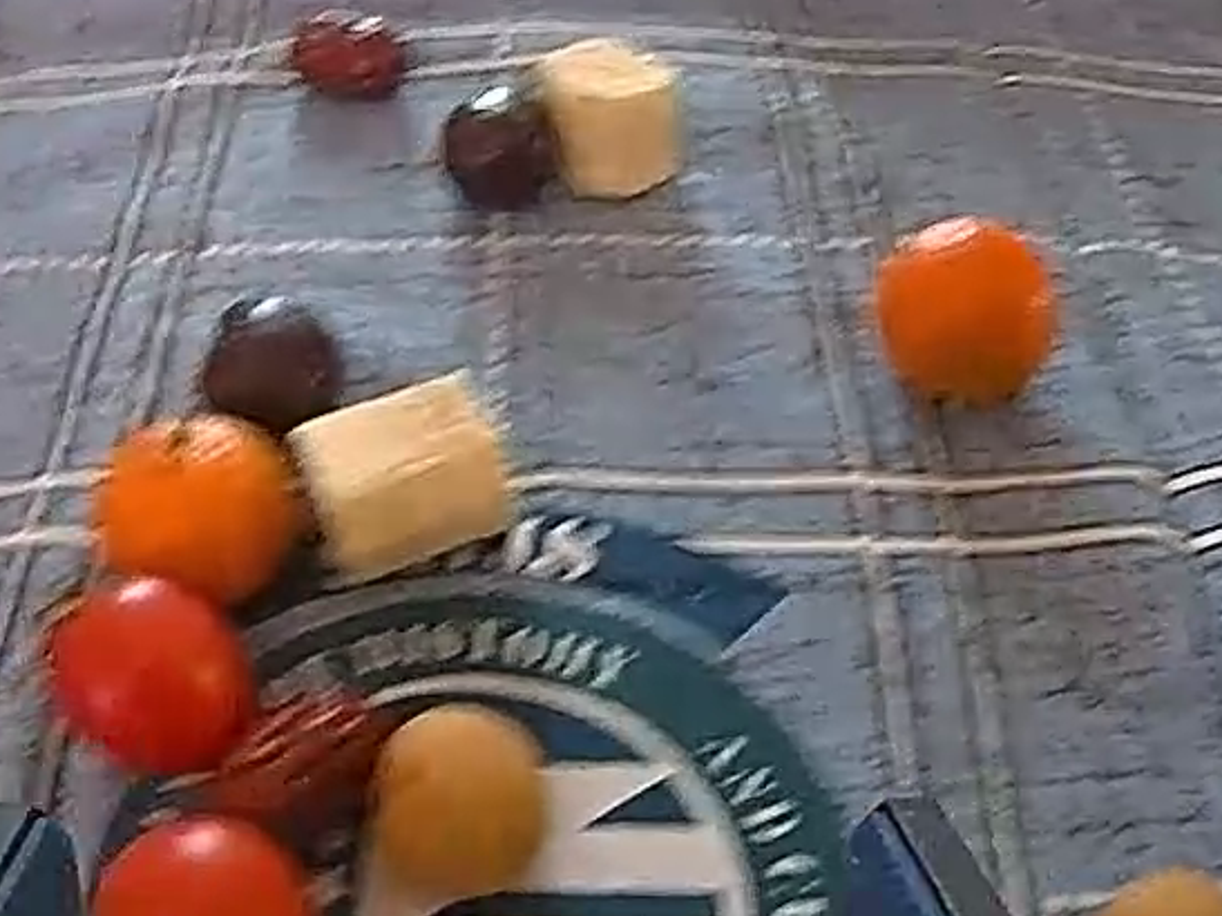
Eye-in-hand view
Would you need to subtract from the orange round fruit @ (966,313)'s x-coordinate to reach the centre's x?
yes
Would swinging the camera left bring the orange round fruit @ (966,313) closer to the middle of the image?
no
